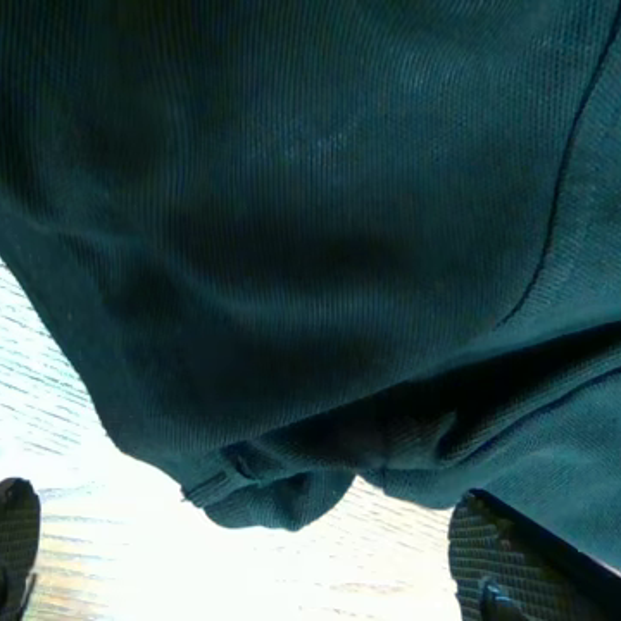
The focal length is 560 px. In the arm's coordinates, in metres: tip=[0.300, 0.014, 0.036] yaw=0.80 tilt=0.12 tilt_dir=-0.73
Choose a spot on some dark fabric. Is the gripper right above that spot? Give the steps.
Dark fabric: pixel (390, 230)
Going straight down, the gripper lands at: (244, 408)
Offset right in the picture ≈ 0.027 m
Offset up in the picture ≈ 0.036 m
Picture right, in the arm's axes = (cos(yaw), sin(yaw)) = (cos(0.80), sin(0.80)) = (0.697, 0.717)
Picture up, in the arm's axes = (-sin(yaw), cos(yaw)) = (-0.717, 0.697)
Move = offset right × picture right + offset up × picture up = 0.027 × (0.697, 0.717) + 0.036 × (-0.717, 0.697) = (-0.007, 0.044) m
New position = tip + move = (0.300, 0.014) + (-0.007, 0.044) = (0.293, 0.058) m
Length of the move = √((-0.007)² + 0.044²) = 0.045 m
Lined up (within 0.02 m)? 0.045 ≥ 0.02, so no
